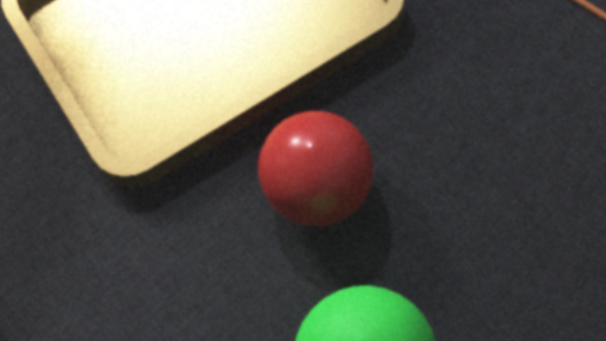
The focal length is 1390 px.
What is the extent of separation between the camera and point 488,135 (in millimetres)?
717

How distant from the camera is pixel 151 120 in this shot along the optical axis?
0.73 meters

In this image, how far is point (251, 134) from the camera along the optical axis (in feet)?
2.38

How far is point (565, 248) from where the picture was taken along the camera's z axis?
2.279 feet

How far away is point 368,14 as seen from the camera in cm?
74.1

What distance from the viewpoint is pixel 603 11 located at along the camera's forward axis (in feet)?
2.40

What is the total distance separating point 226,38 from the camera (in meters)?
0.74
